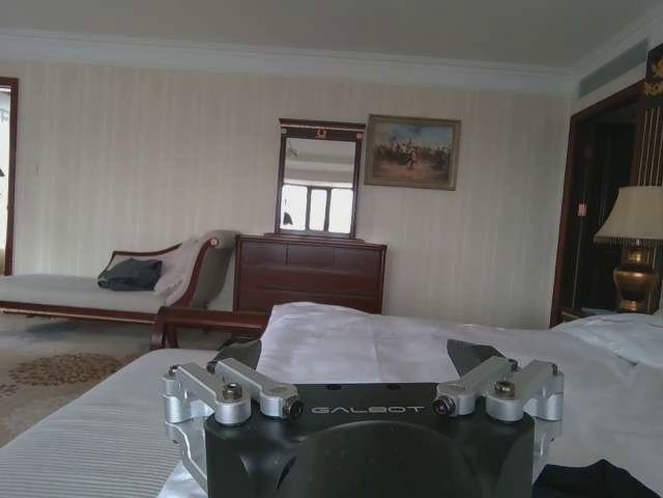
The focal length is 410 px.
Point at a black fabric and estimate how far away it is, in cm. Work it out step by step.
Pixel: (132, 274)
Endpoints: (101, 274), (160, 274)
Size in pixels = 160 - 101 = 59 px
Physical size ≈ 45.1 cm
Depth = focal length * physical size / size in pixels = 410 * 45.1 / 59 = 313.4 cm
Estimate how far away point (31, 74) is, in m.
3.59
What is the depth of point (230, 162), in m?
3.61
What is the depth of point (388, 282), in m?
3.66
